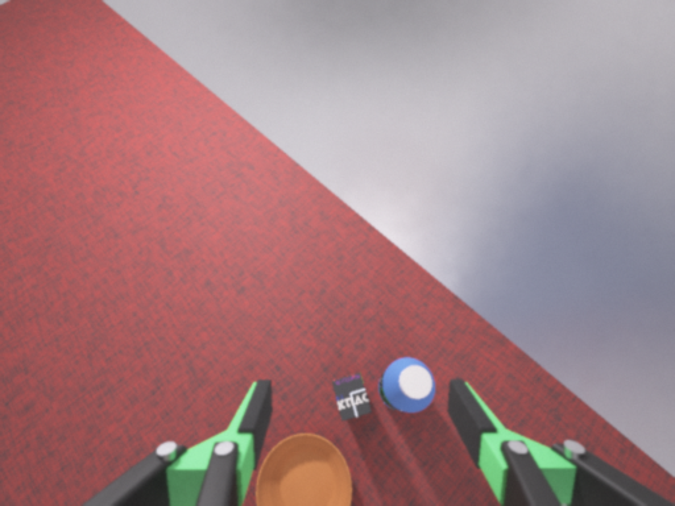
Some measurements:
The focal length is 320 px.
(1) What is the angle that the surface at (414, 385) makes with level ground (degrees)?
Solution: 0°
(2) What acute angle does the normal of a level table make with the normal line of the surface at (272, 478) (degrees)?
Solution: 48°
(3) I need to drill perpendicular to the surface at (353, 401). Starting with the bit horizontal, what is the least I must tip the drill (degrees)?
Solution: 90°
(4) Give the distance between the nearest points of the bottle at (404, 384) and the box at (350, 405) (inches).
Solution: 0.8 inches
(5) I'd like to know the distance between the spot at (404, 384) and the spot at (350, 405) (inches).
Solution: 2.7 inches
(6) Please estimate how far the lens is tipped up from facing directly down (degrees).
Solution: 25°
